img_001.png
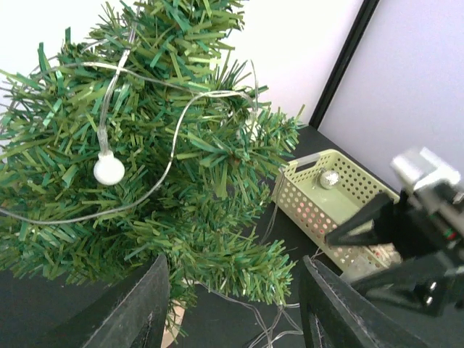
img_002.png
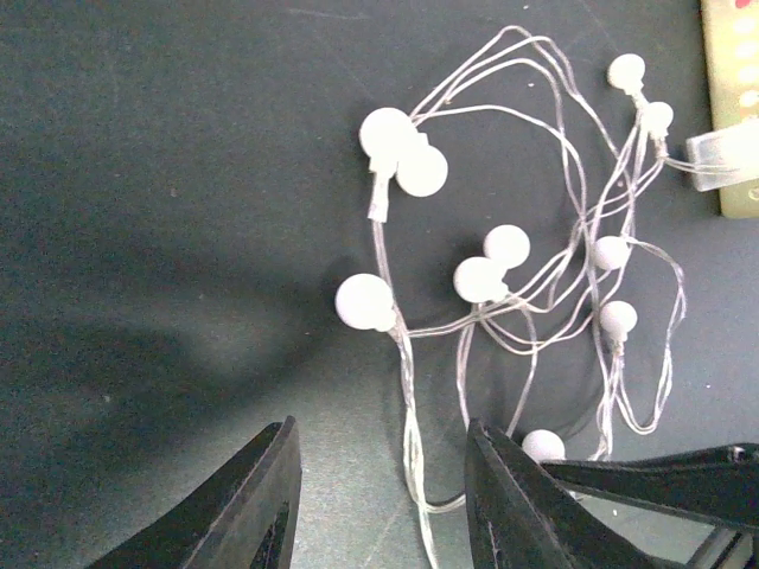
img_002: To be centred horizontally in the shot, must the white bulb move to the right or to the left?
Left
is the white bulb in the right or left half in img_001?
Left
